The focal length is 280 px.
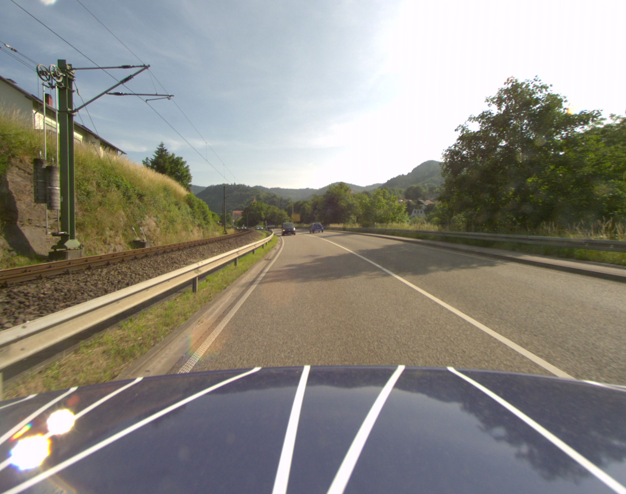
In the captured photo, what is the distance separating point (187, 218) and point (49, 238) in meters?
15.6

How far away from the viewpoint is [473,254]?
36.2 ft

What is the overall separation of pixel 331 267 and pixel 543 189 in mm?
10943

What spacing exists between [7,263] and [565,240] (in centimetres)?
1858

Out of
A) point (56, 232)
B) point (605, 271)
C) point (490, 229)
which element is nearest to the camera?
point (605, 271)

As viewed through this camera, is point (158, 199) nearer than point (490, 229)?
No

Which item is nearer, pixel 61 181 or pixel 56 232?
pixel 61 181

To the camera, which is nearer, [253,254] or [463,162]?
[253,254]

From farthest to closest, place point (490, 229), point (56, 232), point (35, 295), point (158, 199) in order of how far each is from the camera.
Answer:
point (158, 199)
point (490, 229)
point (56, 232)
point (35, 295)

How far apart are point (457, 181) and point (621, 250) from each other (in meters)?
8.09

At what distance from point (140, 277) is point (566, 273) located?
10784 millimetres

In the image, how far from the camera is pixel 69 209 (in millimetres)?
10610

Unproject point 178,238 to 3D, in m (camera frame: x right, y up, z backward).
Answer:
(-10.62, 0.71, -21.77)

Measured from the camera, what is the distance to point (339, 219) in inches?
2272

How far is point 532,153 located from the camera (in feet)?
44.5

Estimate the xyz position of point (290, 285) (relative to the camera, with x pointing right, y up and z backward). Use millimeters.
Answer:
(-611, -1034, -7675)

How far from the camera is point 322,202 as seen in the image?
6647 cm

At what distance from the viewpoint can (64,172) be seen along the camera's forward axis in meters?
10.2

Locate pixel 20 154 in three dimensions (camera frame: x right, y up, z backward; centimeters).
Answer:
(-1108, 350, -1011)

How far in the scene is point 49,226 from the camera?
10929 millimetres

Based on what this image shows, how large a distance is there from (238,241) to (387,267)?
12.9 metres

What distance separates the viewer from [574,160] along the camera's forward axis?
1479 centimetres

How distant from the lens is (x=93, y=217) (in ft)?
43.0
